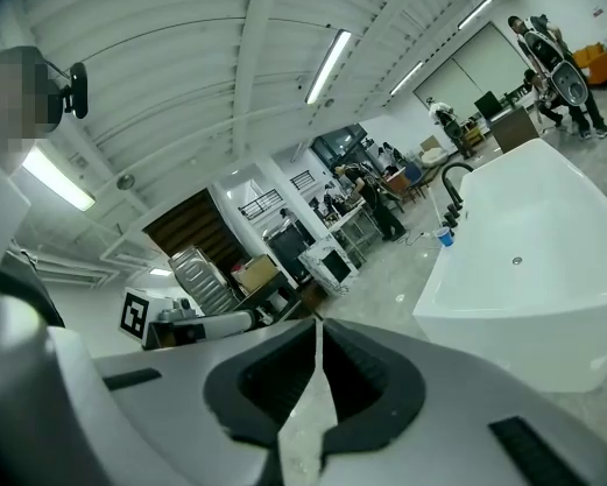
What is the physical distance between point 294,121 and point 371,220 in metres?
2.435

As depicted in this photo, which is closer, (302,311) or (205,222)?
(302,311)

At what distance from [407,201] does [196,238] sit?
194.09 inches

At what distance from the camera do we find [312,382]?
1307mm

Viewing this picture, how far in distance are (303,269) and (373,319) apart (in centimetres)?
163.1

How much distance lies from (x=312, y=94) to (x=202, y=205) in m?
2.722

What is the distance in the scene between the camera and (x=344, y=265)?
2.458 meters

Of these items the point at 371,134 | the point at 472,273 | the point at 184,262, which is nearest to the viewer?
the point at 472,273

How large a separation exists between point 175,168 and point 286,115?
1.972m

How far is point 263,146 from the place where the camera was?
9.598 ft

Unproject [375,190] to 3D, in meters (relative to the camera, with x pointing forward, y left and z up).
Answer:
(2.591, -1.152, 0.838)

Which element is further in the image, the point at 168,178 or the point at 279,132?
the point at 279,132

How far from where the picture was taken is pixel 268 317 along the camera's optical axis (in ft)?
7.440

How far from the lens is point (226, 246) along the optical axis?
374.0 cm

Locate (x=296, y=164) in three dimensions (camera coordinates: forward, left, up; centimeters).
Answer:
(428.8, 20.2, 201.2)

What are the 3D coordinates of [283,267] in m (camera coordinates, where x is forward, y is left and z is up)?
(2.968, 0.337, -0.415)

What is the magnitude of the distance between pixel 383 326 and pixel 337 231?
6.181ft

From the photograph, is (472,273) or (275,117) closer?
(472,273)

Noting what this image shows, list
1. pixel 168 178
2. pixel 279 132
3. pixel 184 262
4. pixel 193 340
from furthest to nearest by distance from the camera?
pixel 279 132
pixel 184 262
pixel 168 178
pixel 193 340

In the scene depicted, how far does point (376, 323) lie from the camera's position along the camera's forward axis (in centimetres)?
143.4

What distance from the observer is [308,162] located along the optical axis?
169.77 inches

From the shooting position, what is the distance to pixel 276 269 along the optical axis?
2.522m

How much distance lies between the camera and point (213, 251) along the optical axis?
3.563 m
